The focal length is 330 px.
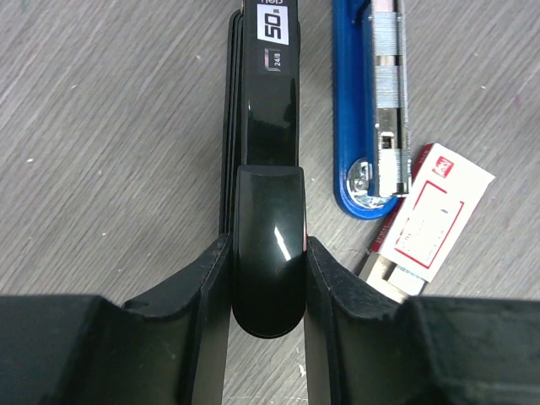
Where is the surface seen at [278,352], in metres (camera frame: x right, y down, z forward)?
(0.005, 0.086, 0.190)

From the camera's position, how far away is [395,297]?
19.0 cm

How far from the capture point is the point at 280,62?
136 mm

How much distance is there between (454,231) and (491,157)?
0.053m

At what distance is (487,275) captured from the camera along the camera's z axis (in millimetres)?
199

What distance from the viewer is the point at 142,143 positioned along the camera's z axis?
0.573ft

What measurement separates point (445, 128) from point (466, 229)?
0.061m

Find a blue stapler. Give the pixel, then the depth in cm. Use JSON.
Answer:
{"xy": [359, 126], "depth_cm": 17.5}

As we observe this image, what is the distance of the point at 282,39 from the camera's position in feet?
0.449

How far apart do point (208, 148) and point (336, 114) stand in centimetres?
7.2

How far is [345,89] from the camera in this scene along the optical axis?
6.92 inches

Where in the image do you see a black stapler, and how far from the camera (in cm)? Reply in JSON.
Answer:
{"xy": [268, 152], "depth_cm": 13.2}

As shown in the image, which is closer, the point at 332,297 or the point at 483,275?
the point at 332,297

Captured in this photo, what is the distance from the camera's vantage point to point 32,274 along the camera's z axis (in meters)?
0.174

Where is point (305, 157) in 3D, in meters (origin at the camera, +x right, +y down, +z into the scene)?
(0.019, -0.026, 0.183)

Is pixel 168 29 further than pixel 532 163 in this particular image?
No

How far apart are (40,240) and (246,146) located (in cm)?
12.8

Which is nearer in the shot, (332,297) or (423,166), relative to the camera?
(332,297)

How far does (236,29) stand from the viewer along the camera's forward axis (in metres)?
0.163
